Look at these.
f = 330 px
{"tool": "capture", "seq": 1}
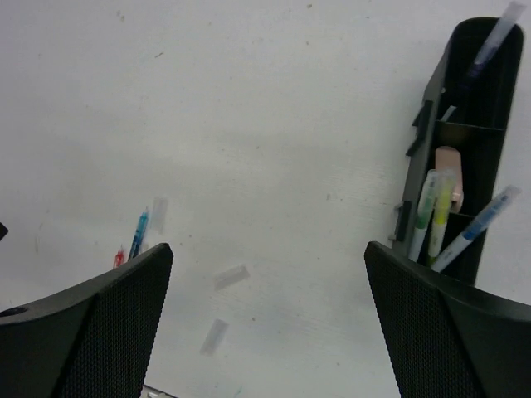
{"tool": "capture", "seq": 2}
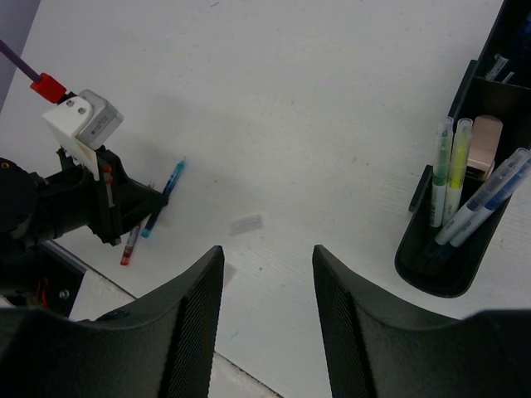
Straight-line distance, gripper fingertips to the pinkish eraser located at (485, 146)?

8.1 inches

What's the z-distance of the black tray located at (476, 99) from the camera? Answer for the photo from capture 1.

11.3 inches

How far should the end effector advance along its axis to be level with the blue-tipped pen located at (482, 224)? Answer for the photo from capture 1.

2.2 inches

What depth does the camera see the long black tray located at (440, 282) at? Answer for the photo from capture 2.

9.6 inches

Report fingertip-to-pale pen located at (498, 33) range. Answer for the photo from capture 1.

9.7 inches

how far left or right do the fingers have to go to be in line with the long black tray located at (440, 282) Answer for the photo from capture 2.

Right by 5.0 inches

